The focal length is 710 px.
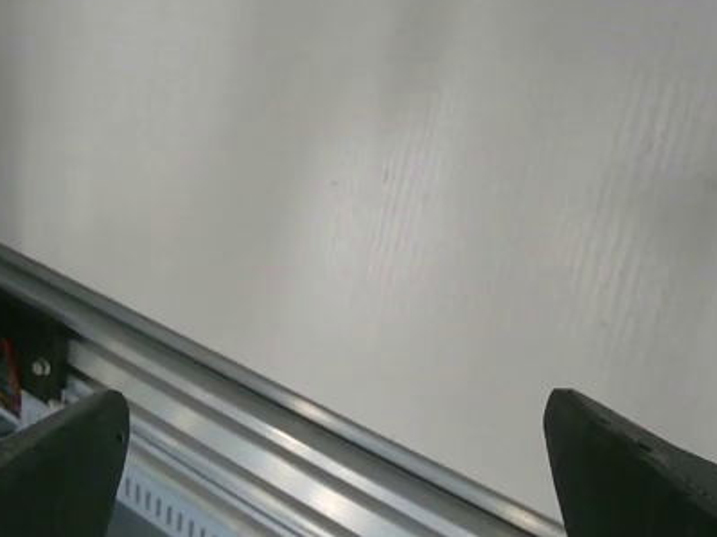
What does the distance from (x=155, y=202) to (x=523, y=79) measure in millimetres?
243

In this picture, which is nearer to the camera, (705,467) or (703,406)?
(705,467)

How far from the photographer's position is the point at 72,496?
116 mm

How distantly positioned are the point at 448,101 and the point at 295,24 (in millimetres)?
93

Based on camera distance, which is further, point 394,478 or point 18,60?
point 18,60

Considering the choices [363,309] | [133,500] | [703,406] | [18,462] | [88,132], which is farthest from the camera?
[133,500]

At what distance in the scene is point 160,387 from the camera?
478 millimetres

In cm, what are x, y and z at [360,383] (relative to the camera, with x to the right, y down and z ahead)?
(0.1, 6.3, 38.1)

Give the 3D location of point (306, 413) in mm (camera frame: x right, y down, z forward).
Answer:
(-30, 85, 408)

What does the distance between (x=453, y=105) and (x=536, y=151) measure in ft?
0.144

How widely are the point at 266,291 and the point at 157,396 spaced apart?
0.134 metres

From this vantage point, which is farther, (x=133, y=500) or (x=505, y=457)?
(x=133, y=500)

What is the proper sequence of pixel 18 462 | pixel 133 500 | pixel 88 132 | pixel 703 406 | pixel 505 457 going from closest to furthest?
pixel 18 462
pixel 703 406
pixel 505 457
pixel 88 132
pixel 133 500

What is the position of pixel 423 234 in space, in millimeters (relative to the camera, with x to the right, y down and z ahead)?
(31, -16, 342)

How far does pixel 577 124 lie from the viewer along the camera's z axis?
29.2cm

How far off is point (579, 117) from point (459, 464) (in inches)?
7.06

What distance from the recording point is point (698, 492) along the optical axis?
8.9cm

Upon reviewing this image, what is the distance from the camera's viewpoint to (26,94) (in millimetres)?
492

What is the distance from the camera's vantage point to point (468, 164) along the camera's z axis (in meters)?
0.323

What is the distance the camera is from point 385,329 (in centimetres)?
36.4

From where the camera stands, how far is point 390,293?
358mm

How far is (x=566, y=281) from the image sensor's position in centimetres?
30.8

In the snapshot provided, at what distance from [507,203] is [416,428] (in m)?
0.129
